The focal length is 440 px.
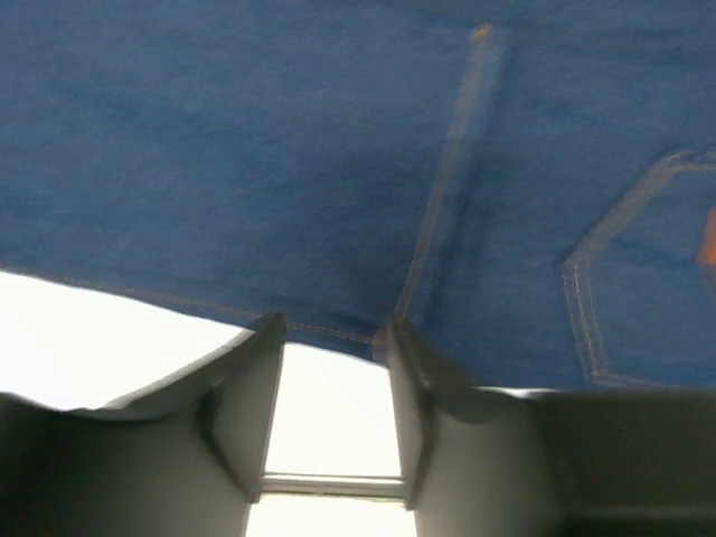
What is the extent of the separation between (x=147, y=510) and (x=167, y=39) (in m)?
0.225

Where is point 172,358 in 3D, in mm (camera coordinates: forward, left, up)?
(315, 127, -62)

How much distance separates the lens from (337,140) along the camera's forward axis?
0.225 meters

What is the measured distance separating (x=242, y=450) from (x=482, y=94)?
19.0cm

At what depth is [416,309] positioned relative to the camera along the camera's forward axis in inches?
10.27

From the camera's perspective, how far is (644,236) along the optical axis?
230 mm

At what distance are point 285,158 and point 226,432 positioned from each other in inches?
6.67

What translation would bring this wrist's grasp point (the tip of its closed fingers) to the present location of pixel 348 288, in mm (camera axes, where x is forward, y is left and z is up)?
(110, -5, 8)

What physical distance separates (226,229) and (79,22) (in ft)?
0.411

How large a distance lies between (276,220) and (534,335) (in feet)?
0.538

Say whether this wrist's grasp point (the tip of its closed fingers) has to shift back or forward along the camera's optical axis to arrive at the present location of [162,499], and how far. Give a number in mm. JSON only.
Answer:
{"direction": "back", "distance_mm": 84}

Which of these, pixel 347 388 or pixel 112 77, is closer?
pixel 112 77

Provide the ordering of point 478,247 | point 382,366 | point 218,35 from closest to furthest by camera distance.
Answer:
1. point 218,35
2. point 478,247
3. point 382,366

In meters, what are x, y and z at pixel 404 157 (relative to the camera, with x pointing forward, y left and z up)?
(0.225, -0.028, 0.059)

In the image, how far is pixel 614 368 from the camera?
256 mm

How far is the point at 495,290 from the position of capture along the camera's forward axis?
0.824 ft

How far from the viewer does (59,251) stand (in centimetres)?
28.3

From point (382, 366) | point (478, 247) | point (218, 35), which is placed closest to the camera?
point (218, 35)

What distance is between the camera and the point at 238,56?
215mm

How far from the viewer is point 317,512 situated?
37.3 cm

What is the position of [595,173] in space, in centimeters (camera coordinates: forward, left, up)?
(22.1, -12.5, 5.0)

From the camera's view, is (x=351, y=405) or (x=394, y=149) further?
(x=351, y=405)

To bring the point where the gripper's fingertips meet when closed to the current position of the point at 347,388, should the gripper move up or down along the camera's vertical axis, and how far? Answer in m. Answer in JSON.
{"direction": "down", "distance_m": 0.066}

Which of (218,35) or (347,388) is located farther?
(347,388)

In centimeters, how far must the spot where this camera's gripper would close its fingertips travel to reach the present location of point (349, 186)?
10.5

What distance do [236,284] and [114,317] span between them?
0.102 metres

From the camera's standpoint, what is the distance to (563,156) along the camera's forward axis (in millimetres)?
219
